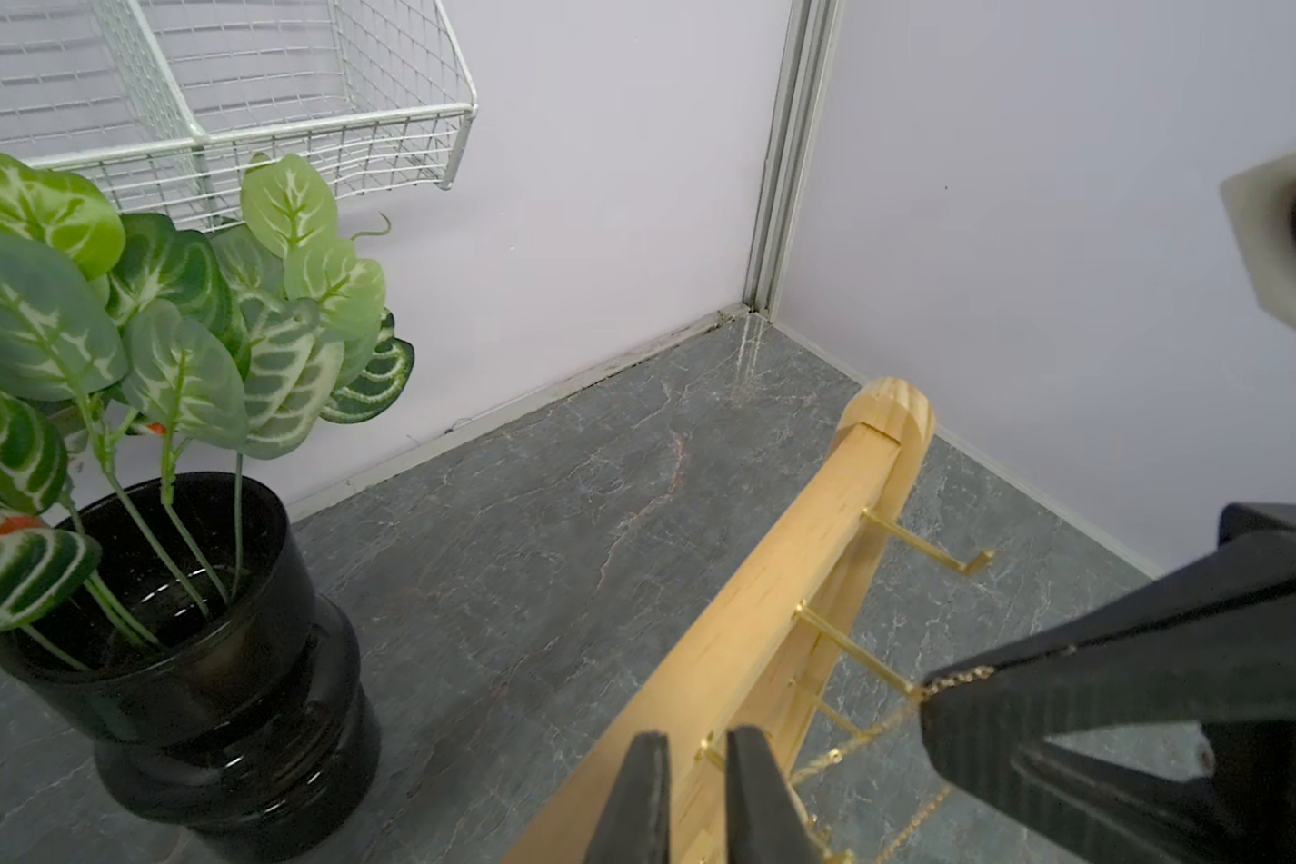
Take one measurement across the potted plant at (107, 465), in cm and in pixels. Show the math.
Real size ~ 22.6 cm
Edges: (104, 784), (110, 202)
Size in the image = sqrt((110 - 104)**2 + (784 - 202)**2) = 582 px
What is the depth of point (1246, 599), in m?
0.109
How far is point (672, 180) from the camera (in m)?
0.624
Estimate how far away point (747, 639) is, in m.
0.135
